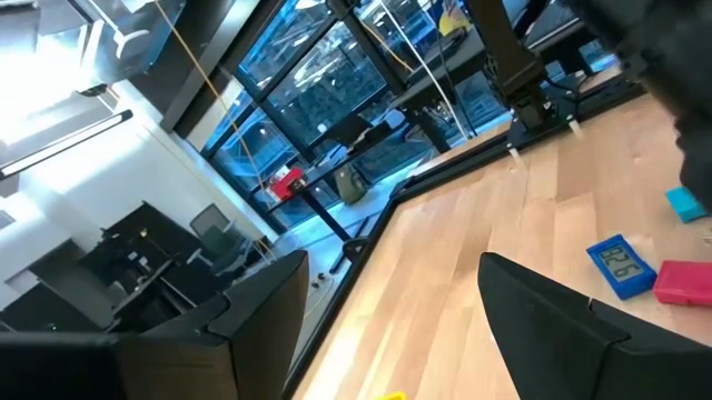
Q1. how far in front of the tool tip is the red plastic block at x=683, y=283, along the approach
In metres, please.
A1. 0.149

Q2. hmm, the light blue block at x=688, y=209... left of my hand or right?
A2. right

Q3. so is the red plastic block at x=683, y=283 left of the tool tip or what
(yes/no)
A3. no

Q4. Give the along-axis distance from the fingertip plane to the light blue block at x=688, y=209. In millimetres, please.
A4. 217

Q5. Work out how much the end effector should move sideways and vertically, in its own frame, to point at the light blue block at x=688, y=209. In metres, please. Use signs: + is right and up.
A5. 0.297, -0.064

